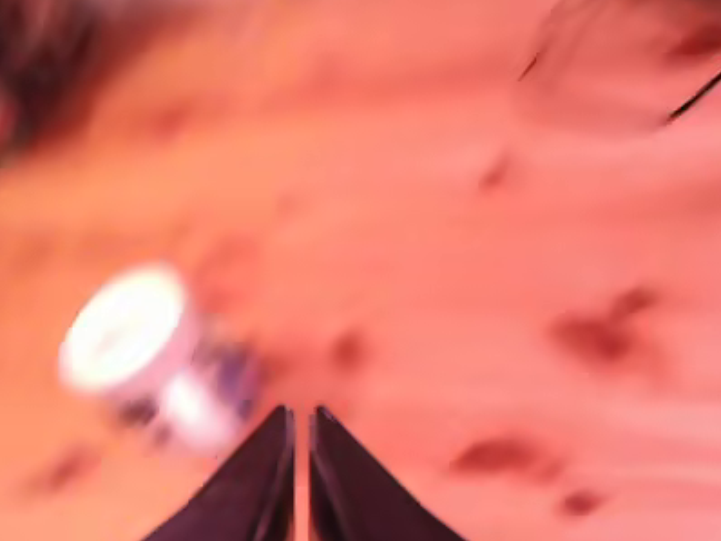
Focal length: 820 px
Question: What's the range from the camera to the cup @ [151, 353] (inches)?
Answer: 16 inches

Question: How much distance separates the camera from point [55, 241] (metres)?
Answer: 0.66 metres

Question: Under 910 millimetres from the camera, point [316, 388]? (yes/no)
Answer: yes

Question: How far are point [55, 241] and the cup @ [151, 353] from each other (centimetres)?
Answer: 29 centimetres

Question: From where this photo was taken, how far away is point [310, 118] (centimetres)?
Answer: 64 centimetres

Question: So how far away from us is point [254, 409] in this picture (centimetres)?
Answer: 47 centimetres

